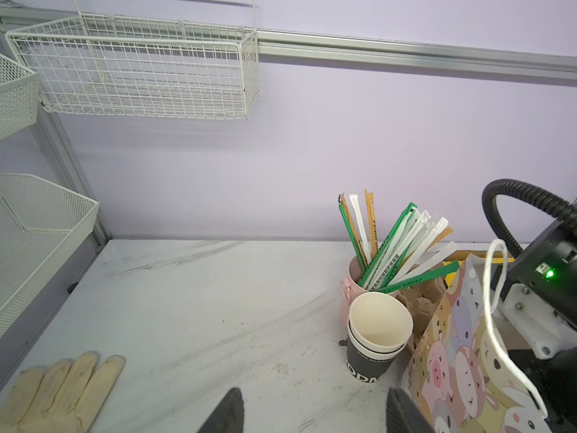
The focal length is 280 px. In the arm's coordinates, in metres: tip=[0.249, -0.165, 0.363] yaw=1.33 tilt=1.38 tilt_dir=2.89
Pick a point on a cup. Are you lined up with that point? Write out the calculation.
Cup: pixel (380, 319)
Going straight down, the gripper lands: below the picture
Error right in the picture: about 0.120 m
Error up in the picture: about 0.236 m
Picture right, in the arm's axes = (cos(yaw), sin(yaw)) = (cos(1.33), sin(1.33)) = (0.238, 0.971)
Picture up, in the arm's axes = (-sin(yaw), cos(yaw)) = (-0.971, 0.238)
Move = error right * picture right + error up * picture up = 0.120 * (0.238, 0.971) + 0.236 * (-0.971, 0.238) = (-0.201, 0.173) m
Target = tip + move = (0.249, -0.165) + (-0.201, 0.173) = (0.048, 0.008) m
Distance to move = sqrt((-0.201)^2 + 0.173^2) = 0.265 m
Lined up (within 0.02 m)? 0.265 >= 0.02, so no
